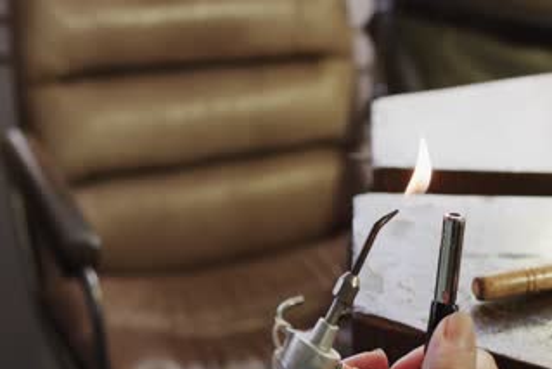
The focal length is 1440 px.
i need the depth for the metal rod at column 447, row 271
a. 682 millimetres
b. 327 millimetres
a
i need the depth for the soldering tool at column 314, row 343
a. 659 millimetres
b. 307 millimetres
a
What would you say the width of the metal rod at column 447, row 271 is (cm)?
1.1 centimetres.
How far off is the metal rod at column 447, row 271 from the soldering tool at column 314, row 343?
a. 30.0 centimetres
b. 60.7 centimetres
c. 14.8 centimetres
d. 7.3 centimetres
d
